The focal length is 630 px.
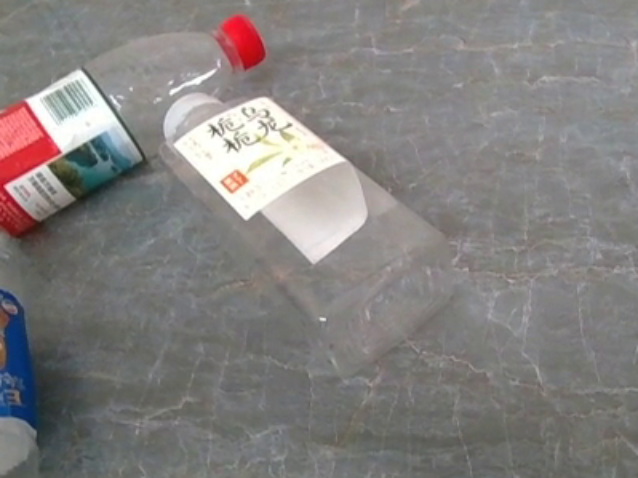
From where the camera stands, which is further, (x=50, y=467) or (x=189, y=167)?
(x=189, y=167)

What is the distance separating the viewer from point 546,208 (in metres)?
0.310

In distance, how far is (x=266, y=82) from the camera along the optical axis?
44.5 cm

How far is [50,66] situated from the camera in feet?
1.747

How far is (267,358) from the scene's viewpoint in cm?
29.3

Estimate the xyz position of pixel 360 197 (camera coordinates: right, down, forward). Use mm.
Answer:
(19, -18, 279)

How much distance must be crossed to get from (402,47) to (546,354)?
0.843 ft

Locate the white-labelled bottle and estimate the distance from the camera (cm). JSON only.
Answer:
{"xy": [279, 184], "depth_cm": 29.2}

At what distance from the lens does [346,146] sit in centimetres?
38.1

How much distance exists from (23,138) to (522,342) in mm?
286

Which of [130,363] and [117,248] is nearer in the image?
[130,363]

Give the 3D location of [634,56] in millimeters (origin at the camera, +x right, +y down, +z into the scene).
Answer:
(194, -113, 372)

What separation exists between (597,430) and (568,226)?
10.9 cm

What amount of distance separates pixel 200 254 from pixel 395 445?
0.158 meters

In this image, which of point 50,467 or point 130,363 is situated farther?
point 130,363

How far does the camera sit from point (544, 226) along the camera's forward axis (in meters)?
0.303

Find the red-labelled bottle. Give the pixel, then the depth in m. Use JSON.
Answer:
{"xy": [39, 152], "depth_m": 0.364}

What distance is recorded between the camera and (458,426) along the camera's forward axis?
24.6 cm

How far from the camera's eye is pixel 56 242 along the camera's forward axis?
38.7 centimetres
